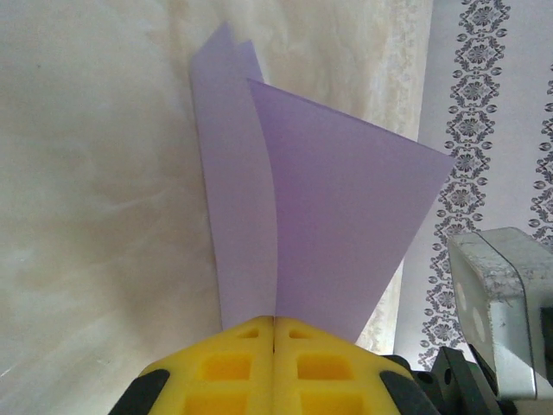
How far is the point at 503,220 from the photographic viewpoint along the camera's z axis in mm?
545

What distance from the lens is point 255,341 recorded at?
0.075 m

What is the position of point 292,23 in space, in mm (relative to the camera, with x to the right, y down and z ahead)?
(10, -84, 153)

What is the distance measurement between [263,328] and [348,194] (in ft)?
0.150

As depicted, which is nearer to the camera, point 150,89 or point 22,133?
point 22,133

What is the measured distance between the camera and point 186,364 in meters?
0.066

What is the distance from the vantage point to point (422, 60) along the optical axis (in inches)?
19.16

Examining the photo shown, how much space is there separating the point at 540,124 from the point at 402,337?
421 millimetres

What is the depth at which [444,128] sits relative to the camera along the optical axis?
0.583 meters

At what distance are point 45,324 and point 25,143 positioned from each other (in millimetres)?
39

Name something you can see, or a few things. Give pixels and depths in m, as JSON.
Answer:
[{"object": "lavender paper", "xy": [337, 217], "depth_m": 0.104}]

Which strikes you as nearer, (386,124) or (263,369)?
(263,369)

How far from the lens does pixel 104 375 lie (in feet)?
0.289

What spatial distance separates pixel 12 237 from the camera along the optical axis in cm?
6.7

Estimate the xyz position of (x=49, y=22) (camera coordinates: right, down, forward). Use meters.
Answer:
(-0.045, -0.038, 0.068)

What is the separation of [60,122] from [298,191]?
0.063 m

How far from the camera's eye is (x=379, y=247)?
0.352ft

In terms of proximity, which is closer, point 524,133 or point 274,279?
point 274,279
